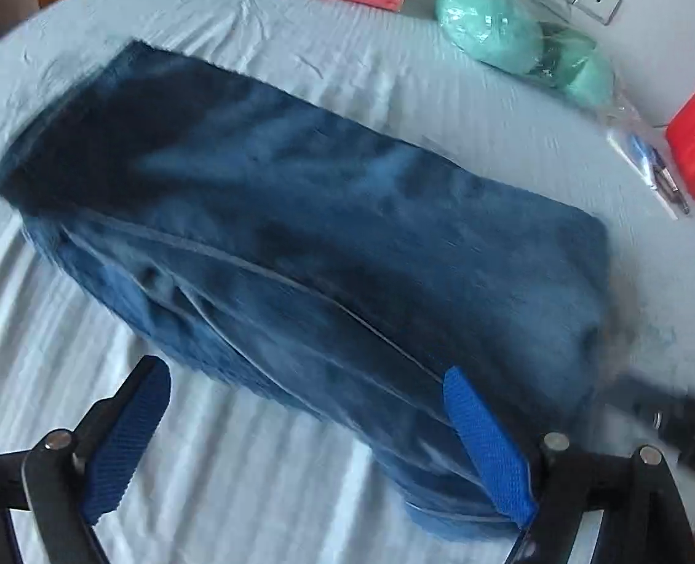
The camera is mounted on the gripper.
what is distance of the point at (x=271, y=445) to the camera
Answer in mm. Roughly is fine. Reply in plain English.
The depth of the point at (x=271, y=445) is 183 millimeters.

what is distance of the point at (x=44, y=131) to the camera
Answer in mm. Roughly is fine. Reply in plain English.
The depth of the point at (x=44, y=131) is 150 millimeters.

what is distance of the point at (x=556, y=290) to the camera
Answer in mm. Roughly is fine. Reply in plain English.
The depth of the point at (x=556, y=290) is 219 millimeters.

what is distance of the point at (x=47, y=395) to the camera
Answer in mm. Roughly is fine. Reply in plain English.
The depth of the point at (x=47, y=395) is 157 millimeters.

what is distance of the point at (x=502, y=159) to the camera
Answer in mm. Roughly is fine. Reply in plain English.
The depth of the point at (x=502, y=159) is 322 millimeters.

